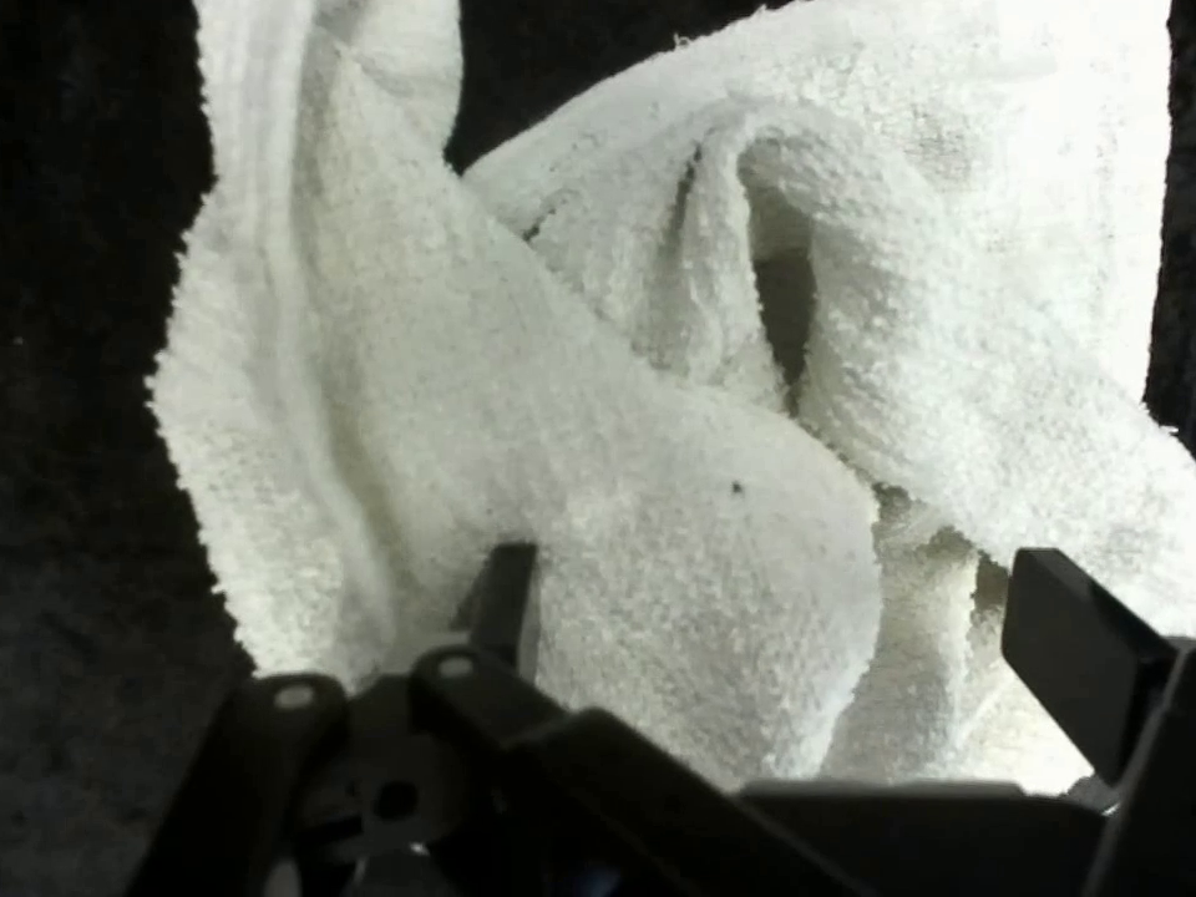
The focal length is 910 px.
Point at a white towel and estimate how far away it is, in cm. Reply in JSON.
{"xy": [470, 369], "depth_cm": 15.1}
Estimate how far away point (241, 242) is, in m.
0.151
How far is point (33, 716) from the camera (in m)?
0.162
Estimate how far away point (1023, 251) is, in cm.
21.1
